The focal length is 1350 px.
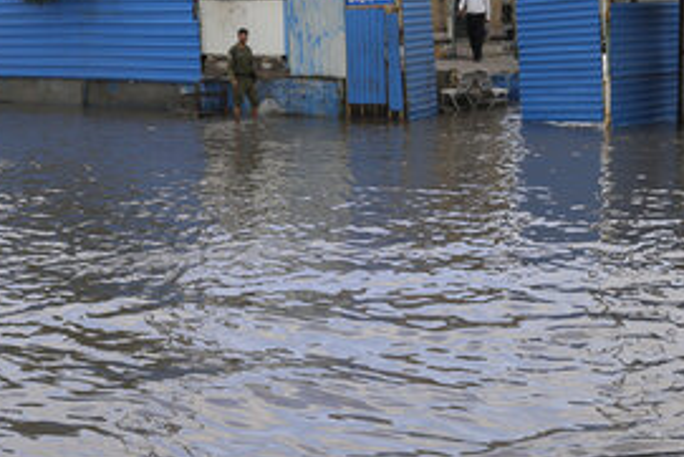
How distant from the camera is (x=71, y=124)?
22.1 m

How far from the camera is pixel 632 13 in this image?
768 inches

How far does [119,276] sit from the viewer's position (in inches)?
379

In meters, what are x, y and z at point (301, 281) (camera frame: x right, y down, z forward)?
(-0.28, 0.36, 9.35)

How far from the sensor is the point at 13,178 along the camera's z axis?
49.7 ft

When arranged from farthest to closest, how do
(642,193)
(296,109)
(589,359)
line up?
1. (296,109)
2. (642,193)
3. (589,359)

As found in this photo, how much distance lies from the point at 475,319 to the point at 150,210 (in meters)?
5.06

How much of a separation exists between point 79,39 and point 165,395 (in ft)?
65.8

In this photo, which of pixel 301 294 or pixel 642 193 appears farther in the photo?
pixel 642 193

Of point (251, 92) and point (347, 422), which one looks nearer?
point (347, 422)

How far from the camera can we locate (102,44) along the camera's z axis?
2546cm

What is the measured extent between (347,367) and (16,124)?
53.4 ft

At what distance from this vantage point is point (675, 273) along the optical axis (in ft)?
31.3

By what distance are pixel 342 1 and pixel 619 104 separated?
15.4ft

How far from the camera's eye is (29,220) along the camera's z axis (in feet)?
39.6

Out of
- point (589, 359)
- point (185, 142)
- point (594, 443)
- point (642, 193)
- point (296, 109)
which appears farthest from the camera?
point (296, 109)

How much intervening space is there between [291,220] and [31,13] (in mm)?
16470

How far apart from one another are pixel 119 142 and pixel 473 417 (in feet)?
43.4

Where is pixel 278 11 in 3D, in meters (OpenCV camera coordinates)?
(-1.05, -3.64, 22.48)

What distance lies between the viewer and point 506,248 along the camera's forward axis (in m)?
10.5

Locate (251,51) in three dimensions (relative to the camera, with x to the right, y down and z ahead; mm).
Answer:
(-1494, -2917, 22132)

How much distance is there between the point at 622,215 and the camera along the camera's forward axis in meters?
12.0

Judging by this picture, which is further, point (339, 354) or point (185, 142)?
point (185, 142)
